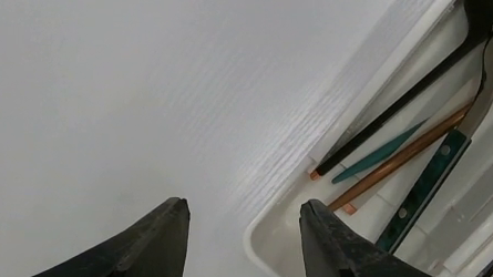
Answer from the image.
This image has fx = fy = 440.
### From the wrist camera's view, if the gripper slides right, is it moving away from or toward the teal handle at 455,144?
toward

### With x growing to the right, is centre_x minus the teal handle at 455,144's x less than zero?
yes

